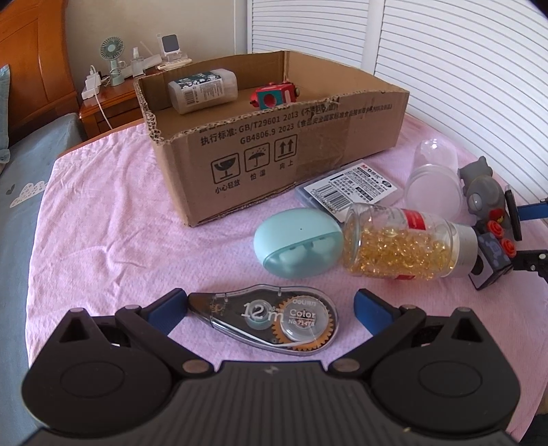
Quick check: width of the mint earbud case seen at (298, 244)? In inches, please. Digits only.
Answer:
2
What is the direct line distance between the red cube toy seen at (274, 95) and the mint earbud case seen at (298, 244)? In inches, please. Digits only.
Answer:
8
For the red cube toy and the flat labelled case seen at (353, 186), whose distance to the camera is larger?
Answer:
red cube toy
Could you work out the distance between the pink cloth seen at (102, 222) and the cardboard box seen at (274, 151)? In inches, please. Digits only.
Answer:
6
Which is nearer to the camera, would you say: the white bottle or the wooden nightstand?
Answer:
white bottle
